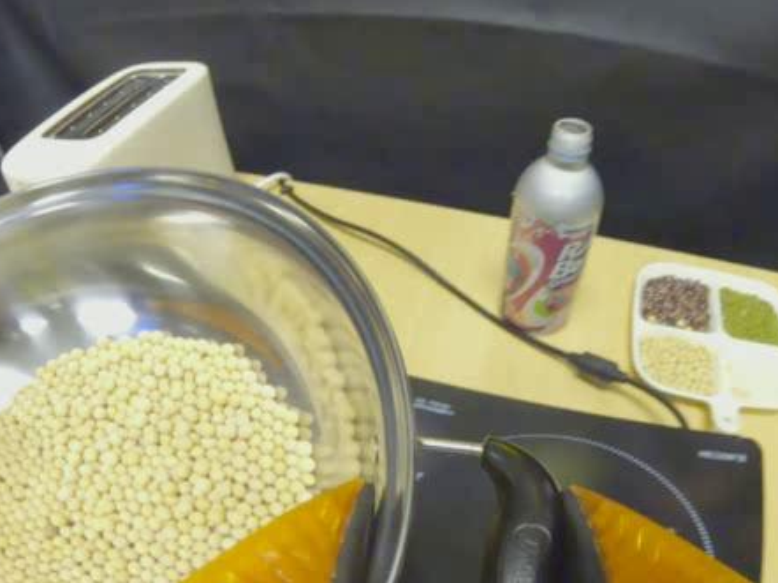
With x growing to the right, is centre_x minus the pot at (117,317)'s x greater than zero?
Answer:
yes
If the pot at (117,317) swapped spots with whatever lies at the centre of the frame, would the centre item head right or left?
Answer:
left
